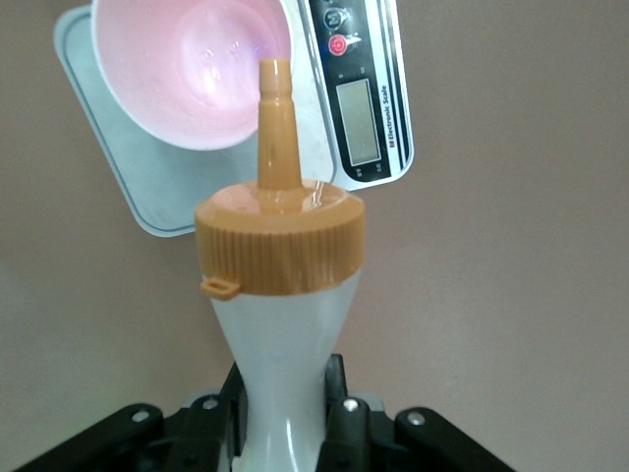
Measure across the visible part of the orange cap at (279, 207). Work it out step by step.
Physical size ~ 6.3 cm
Opposite edges: (267, 60), (286, 294)
Size in the image = sqrt((286 - 267)**2 + (294 - 60)**2) = 235 px
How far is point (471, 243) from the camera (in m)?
0.322
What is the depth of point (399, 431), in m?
0.107
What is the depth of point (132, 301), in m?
0.333
